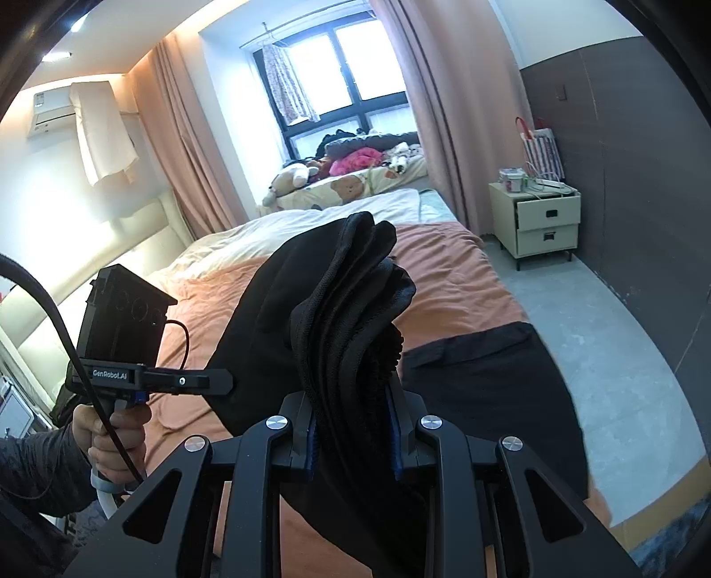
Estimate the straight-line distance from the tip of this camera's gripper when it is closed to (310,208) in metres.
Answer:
1.720

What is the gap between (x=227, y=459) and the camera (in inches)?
2.68

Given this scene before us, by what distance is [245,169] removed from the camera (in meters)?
1.625

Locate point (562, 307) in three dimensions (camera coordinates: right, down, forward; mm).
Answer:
(993, 8, 1085)

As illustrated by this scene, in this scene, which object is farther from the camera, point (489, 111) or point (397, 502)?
point (489, 111)

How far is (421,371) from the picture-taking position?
336 mm

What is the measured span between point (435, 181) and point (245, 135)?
1337 millimetres

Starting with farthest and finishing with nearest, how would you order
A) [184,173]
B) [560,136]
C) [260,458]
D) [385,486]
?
[184,173] → [560,136] → [385,486] → [260,458]

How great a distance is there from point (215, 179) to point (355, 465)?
1983 millimetres

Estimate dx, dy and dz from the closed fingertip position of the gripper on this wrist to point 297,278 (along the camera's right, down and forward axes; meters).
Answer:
(-0.027, -0.049, 0.001)

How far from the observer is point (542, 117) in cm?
115.3

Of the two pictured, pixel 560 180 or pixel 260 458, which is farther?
pixel 560 180

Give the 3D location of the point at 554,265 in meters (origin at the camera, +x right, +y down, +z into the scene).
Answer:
(1.201, -0.244, 1.383)

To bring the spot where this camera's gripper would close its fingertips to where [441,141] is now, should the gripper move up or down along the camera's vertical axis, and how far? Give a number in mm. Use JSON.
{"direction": "up", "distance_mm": 983}

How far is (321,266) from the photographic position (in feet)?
0.417

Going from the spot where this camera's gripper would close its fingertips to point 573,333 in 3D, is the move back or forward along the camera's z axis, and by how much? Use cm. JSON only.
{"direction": "forward", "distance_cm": 81.0}

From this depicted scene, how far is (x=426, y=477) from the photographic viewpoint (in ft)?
0.231

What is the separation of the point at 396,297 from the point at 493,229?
5.989 ft

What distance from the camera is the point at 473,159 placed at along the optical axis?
140.7 cm

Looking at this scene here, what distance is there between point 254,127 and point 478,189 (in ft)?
5.479

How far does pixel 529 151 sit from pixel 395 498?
1.850 metres

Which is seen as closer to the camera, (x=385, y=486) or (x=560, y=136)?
(x=385, y=486)

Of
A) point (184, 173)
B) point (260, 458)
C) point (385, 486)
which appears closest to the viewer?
point (260, 458)

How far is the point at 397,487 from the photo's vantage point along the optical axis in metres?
0.092

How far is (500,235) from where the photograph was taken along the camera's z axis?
1535 mm

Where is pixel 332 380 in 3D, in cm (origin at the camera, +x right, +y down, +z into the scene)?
(-0.7, 2.4, 8.8)

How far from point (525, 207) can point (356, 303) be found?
149.5 centimetres
